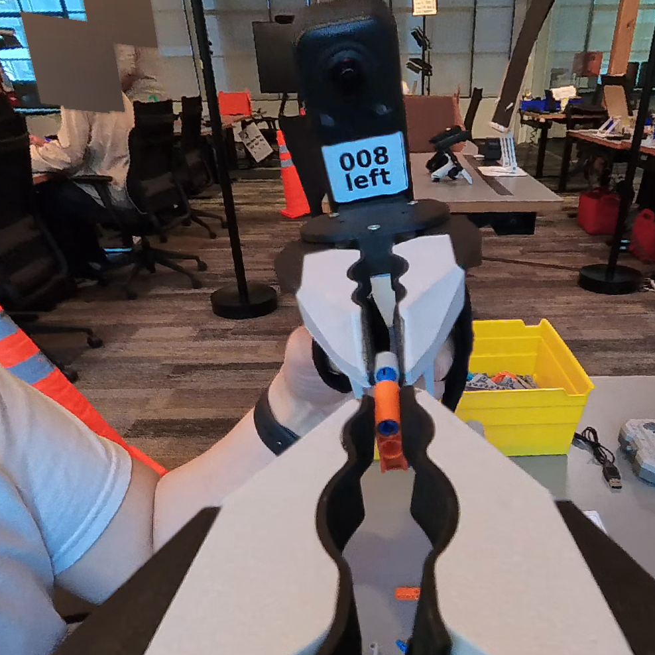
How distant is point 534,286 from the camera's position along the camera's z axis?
3393 mm

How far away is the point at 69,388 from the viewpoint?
156.7 centimetres

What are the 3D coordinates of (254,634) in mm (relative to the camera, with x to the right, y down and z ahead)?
(-10, 41, 66)

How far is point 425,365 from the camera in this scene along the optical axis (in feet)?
0.544

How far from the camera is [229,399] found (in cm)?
228.5

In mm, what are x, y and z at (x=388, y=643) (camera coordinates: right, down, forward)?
(51, 265, 401)

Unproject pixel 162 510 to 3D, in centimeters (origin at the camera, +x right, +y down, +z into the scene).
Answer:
(-12.6, 14.5, 41.3)

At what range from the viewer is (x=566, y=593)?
67mm

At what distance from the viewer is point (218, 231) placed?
5.101 m

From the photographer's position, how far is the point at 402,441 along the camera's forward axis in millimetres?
128

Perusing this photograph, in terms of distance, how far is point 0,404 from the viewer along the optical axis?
36.8cm

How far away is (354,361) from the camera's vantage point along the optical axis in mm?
165
